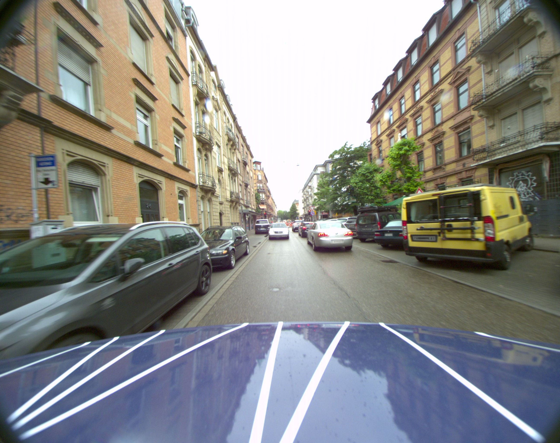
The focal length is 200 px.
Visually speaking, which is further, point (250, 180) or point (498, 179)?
point (250, 180)

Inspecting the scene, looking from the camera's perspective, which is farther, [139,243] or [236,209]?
[236,209]

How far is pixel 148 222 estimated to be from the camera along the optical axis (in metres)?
8.77

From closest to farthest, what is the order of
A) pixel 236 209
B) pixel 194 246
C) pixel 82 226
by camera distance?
pixel 194 246 → pixel 82 226 → pixel 236 209

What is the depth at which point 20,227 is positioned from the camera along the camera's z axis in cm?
424

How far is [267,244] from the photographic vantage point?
47.0 feet

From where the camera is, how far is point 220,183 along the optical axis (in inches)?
768

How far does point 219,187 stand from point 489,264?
1888 centimetres

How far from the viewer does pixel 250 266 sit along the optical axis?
7556 millimetres

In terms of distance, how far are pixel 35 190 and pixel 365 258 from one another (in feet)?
32.6

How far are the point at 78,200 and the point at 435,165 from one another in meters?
24.1

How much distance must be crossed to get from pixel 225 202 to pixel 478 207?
1853 cm

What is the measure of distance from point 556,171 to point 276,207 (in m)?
55.8

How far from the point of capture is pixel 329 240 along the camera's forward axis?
28.7 ft

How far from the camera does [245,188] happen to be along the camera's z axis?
31.7 metres

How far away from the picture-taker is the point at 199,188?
44.8 ft

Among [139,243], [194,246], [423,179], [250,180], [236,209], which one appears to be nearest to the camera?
[139,243]

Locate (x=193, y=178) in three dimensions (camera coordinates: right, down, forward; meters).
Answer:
(-5.84, -3.00, 13.18)

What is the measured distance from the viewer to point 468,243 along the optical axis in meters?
4.82

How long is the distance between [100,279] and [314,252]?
27.4 ft

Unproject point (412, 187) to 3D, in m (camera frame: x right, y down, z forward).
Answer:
(10.96, -3.00, 16.41)

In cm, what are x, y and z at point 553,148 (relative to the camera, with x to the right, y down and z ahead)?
(1336, -370, 964)

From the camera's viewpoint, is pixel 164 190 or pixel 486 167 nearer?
pixel 164 190
